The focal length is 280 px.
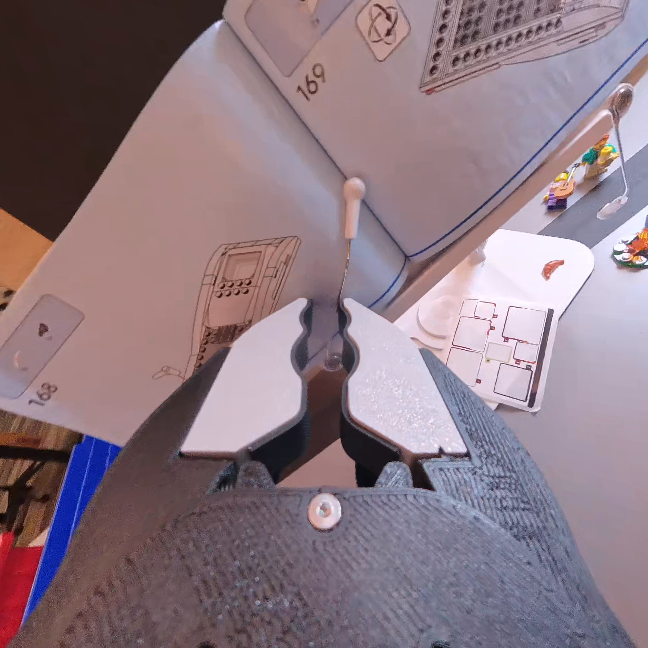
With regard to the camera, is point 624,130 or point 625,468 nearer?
point 625,468

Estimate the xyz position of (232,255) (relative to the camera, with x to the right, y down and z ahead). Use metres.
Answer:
(-0.041, -0.031, 0.125)

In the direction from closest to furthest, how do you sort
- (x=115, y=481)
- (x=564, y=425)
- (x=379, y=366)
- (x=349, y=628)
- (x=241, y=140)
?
(x=349, y=628) < (x=115, y=481) < (x=379, y=366) < (x=241, y=140) < (x=564, y=425)

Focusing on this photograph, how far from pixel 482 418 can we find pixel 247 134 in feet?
0.416

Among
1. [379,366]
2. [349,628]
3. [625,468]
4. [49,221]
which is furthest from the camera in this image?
[625,468]

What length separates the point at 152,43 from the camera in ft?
0.349

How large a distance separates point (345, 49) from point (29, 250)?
0.552 ft

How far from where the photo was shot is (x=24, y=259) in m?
0.135

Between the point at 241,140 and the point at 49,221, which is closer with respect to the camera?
the point at 241,140

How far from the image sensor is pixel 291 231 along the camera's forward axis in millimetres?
124

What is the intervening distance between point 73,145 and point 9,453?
3365 millimetres

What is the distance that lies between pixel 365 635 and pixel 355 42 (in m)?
0.163

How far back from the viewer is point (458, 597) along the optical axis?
0.041 m

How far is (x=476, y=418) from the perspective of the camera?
0.071m

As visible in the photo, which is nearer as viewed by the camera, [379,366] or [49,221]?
[379,366]

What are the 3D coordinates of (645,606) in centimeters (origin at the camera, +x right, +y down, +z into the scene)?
(18.3, 16.1, 15.8)

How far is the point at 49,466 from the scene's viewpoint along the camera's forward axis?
2.712m

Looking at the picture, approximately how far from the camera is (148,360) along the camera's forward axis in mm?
136

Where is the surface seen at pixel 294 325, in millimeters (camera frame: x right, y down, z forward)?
(-11, 1, 107)

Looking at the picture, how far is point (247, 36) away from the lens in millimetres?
100

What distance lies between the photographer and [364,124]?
0.117m

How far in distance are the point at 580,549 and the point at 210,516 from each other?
254mm

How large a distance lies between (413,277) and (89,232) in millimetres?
149
